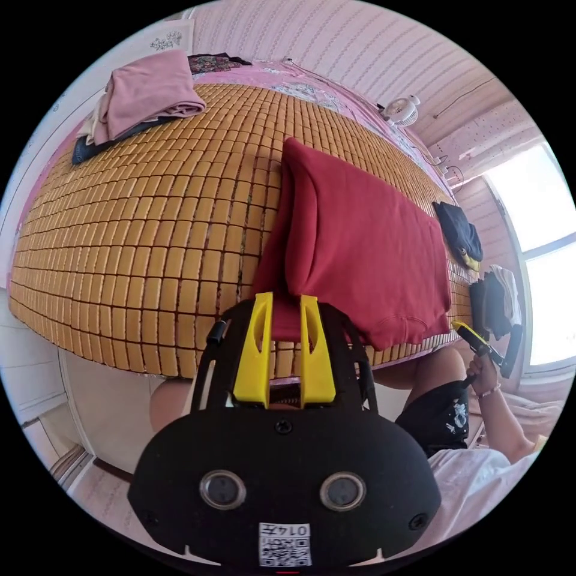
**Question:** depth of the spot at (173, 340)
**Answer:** I'd estimate 16.3 cm.

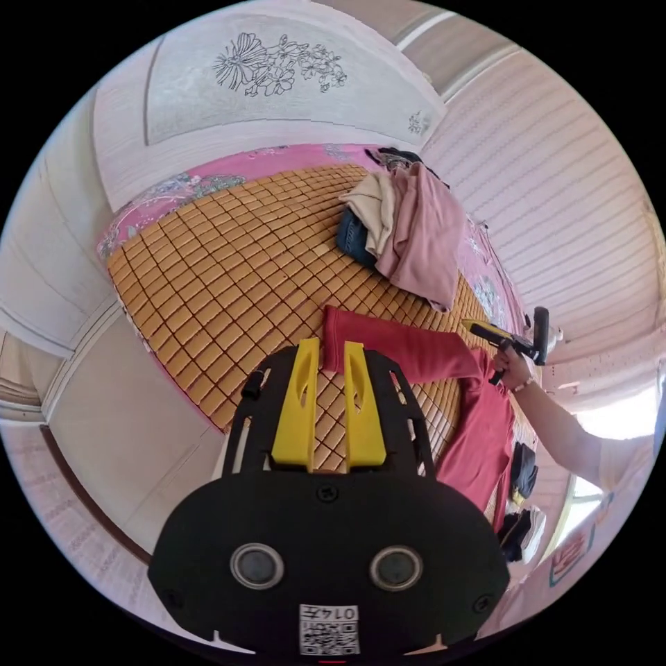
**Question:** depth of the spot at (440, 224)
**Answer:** I'd estimate 39.1 cm.

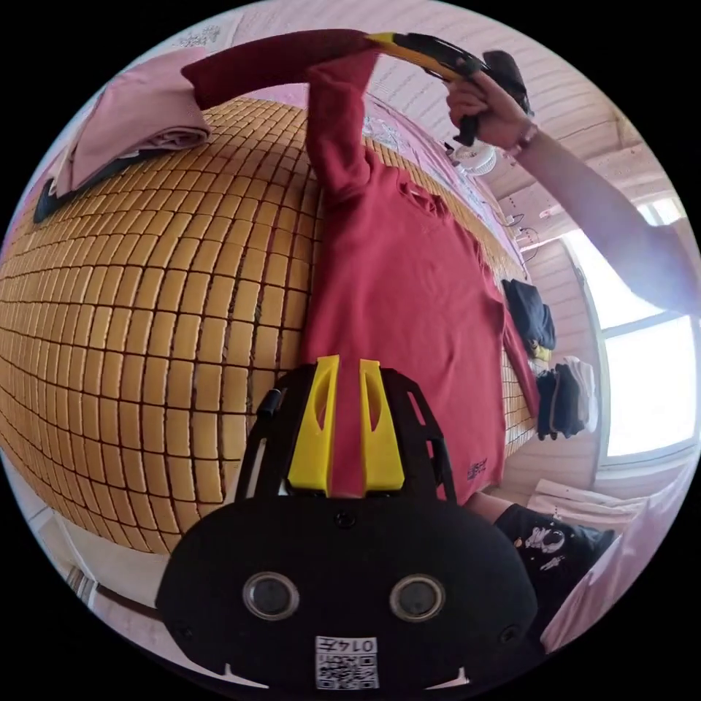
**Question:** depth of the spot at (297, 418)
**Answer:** I'd estimate 8.1 cm.

